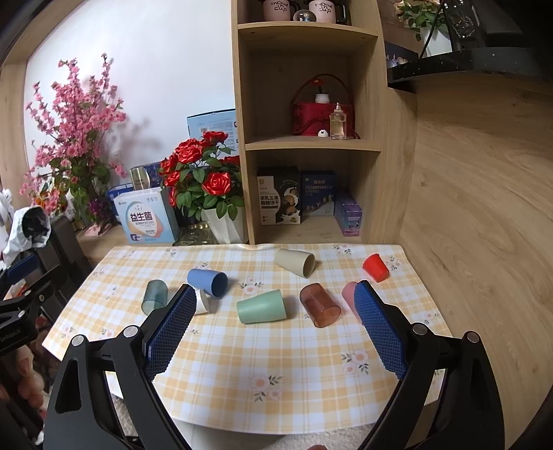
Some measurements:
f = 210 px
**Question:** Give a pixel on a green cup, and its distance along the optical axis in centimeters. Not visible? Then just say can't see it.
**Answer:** (x=262, y=306), 45.2 cm

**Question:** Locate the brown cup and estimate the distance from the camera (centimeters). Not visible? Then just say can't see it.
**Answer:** (x=320, y=309), 42.7 cm

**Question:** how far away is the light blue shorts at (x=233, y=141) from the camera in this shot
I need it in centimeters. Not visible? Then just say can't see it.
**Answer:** can't see it

